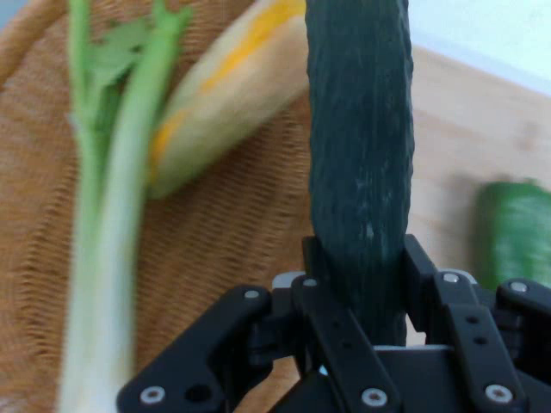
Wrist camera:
Question: From this vantage point, how far off is the leek at 108,214, in metres? Roughly is fine. Number only.
Answer: 0.34

Question: What's the distance from my viewpoint to pixel 52,293, in metres? Roughly is fine. Number only.
Answer: 0.38

Question: Say the depth of the cucumber at 360,163. I need it in metres. Roughly is fine. Number only.
Answer: 0.17

Question: How much distance separates the camera from the corn at 229,95, in metres? Roughly is fine. Number only.
Answer: 0.30

Question: How far from the camera would you say pixel 162,397 is, in metres? Roughly is fine. Number only.
Answer: 0.10

Question: Would pixel 58,367 be more than 0.67m from the camera in this shot? Yes or no?
Answer: no

